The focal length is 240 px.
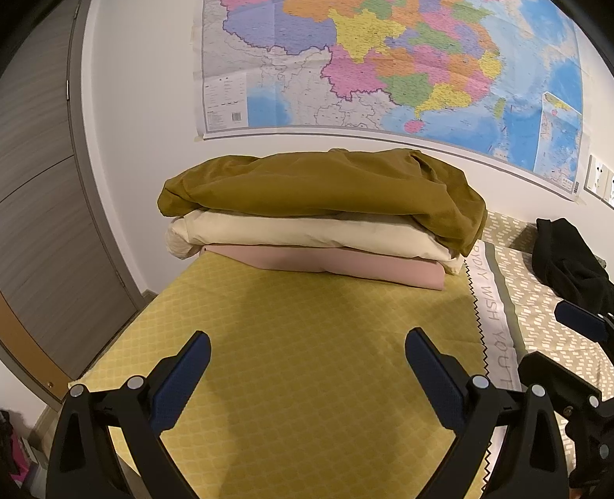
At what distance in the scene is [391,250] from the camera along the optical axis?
26.1 centimetres

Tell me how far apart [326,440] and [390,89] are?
1.490ft

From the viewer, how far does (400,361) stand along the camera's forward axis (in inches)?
7.63

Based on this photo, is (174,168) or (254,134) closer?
(254,134)

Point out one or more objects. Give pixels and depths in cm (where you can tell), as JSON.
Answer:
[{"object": "wall map", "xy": [384, 65], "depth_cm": 29.1}, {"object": "olive-brown garment", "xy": [321, 190], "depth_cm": 24.8}, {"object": "yellow diamond-pattern cover", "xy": [306, 347], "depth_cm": 21.1}, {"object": "crumpled black garment", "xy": [568, 260]}]

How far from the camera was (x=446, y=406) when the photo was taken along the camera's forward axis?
0.214 feet

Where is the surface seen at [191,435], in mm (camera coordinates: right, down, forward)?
(-90, 143, 131)

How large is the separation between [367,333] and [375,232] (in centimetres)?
10.8

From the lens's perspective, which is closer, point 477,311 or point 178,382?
point 178,382

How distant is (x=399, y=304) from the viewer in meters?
0.252

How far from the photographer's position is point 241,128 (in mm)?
448

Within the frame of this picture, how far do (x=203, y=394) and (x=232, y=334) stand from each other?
0.070m

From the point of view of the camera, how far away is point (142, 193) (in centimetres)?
69.8

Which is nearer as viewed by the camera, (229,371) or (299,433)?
(299,433)

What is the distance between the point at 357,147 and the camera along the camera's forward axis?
39.4 cm

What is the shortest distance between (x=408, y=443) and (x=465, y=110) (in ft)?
1.444

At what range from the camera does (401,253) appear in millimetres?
260

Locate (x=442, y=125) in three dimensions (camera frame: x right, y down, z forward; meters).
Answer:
(0.219, -0.205, 0.313)
